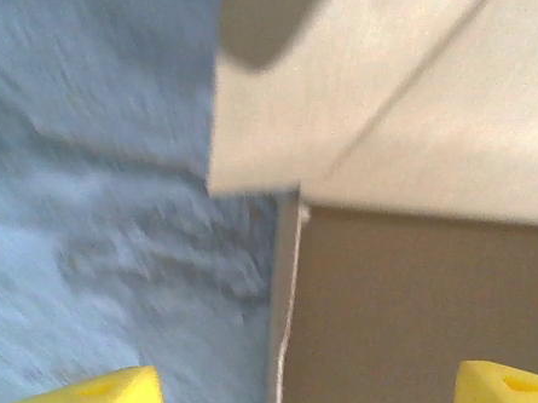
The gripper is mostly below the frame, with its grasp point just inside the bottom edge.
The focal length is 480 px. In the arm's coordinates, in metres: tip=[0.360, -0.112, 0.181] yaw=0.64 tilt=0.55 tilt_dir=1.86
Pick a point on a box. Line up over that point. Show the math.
Box: at (457, 88)
Going straight down, the gripper lands at: (243, 297)
Offset right in the image ≈ 0.042 m
Offset up in the image ≈ 0.067 m
Image right, in the arm's axes = (cos(yaw), sin(yaw)) = (cos(0.64), sin(0.64)) = (0.802, 0.597)
Image up, in the arm's axes = (-sin(yaw), cos(yaw)) = (-0.597, 0.802)
Move = offset right * image right + offset up * image up = 0.042 * (0.802, 0.597) + 0.067 * (-0.597, 0.802) = (-0.006, 0.079) m
Target = tip + move = (0.360, -0.112) + (-0.006, 0.079) = (0.354, -0.033) m
Length of the move = sqrt((-0.006)^2 + 0.079^2) = 0.079 m
Lined up before the move (within 0.02 m)? 0.079 >= 0.02, so no
